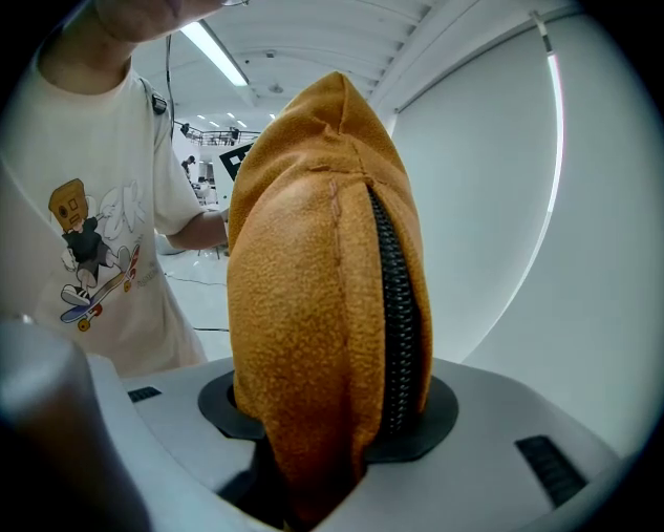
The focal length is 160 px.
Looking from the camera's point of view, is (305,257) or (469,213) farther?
(469,213)

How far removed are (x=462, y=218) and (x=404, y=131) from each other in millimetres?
1288

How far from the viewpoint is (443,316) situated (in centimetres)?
71.3

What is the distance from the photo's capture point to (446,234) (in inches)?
30.04

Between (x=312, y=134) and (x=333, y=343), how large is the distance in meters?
0.105

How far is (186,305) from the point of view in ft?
4.491

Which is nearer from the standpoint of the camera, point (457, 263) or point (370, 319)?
point (370, 319)

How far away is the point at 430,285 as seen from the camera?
84.1 cm

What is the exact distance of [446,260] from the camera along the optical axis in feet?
2.457

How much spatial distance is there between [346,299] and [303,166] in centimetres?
6.1

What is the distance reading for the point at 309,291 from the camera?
0.173 feet

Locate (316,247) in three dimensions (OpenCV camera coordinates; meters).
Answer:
(-0.006, -0.007, 0.055)

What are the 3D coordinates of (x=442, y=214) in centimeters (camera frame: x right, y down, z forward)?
(64.7, -30.3, 79.8)

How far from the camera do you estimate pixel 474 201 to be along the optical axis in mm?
582

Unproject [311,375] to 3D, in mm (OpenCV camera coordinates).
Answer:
(-7, 38, 49)

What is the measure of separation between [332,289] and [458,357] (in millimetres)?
885

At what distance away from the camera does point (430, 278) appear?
0.847 meters

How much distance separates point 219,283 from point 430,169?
98.80 inches

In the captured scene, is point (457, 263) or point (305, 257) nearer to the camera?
point (305, 257)

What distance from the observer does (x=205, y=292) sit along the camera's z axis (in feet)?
5.330

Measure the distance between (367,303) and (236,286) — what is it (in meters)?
0.053
